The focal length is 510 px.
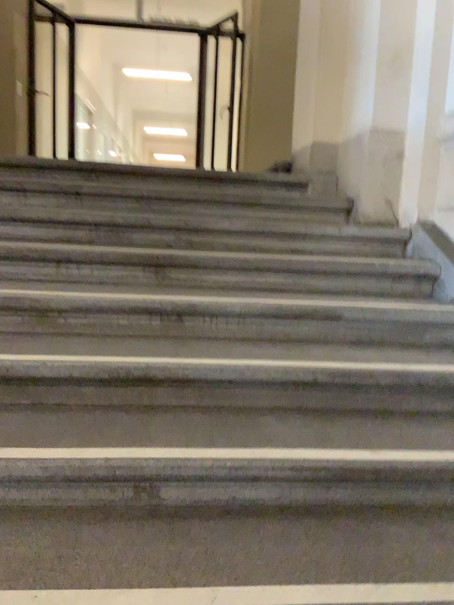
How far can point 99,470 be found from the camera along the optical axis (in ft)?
3.97

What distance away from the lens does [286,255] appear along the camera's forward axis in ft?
7.60

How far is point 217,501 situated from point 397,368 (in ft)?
2.32

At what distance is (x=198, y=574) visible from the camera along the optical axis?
3.39 feet

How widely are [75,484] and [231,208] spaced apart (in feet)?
5.71

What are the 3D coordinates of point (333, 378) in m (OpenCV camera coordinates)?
(0.33, 0.24, 1.57)

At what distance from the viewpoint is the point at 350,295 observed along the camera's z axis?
2088 millimetres

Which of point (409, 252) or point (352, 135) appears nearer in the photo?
point (409, 252)

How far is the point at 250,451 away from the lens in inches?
49.9

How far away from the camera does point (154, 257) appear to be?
85.7 inches

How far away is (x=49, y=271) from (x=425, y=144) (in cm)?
177

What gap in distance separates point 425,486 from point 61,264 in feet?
5.07

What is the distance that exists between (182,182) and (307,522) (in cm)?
194

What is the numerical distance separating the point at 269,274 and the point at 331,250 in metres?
0.40

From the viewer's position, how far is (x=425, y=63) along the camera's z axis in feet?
7.55

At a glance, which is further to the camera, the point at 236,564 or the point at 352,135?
the point at 352,135

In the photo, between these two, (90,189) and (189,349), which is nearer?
(189,349)

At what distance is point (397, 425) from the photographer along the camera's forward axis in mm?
1493

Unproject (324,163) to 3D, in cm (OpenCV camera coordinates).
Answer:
(58, -84, 308)

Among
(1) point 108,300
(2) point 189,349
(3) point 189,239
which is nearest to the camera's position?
(2) point 189,349

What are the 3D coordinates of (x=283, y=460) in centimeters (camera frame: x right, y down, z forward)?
(14, 40, 125)

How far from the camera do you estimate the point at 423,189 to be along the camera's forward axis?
2.39 metres

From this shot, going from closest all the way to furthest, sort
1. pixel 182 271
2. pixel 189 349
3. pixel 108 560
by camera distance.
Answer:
1. pixel 108 560
2. pixel 189 349
3. pixel 182 271
